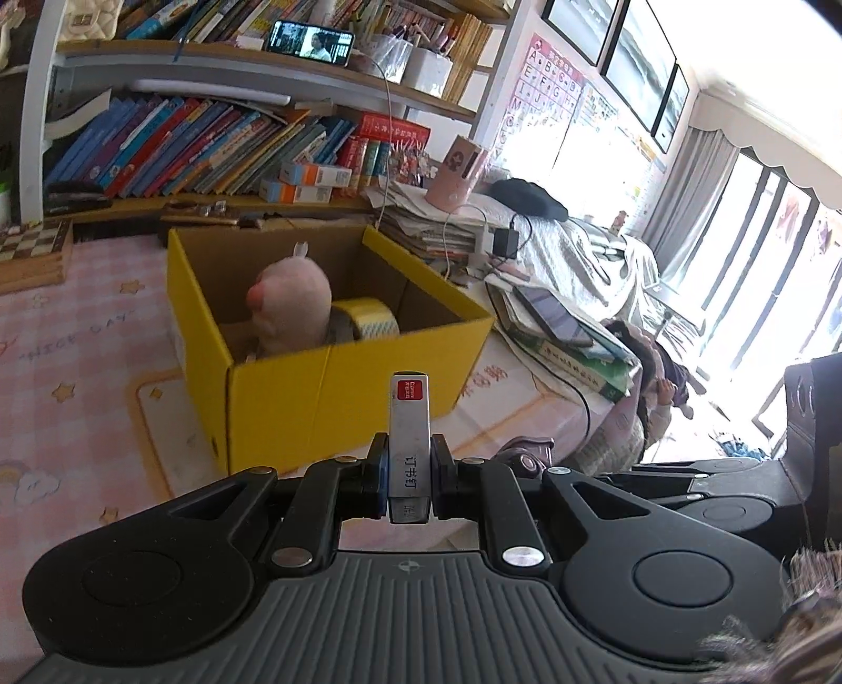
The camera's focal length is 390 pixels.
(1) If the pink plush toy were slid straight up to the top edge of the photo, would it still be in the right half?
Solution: no
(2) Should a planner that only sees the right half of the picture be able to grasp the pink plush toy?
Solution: no
